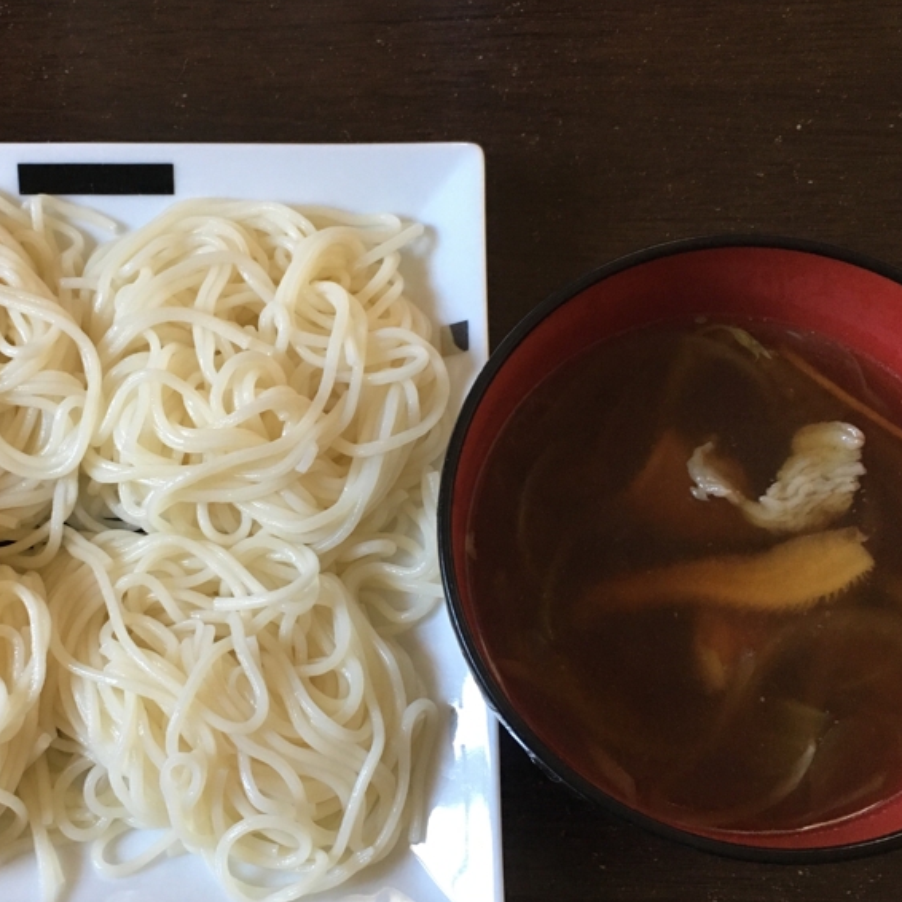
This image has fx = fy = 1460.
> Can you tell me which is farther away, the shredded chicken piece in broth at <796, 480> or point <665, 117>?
It would be point <665, 117>.
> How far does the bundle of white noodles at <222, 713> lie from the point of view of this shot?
The camera is 36.9 cm from the bundle of white noodles at <222, 713>.
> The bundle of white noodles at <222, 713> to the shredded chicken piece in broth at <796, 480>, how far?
~15.2 cm
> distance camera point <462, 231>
39.2 cm or so.
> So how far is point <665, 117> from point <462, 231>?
They're about 8.6 cm apart.
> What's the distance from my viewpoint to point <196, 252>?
I'd estimate 39.3 cm.
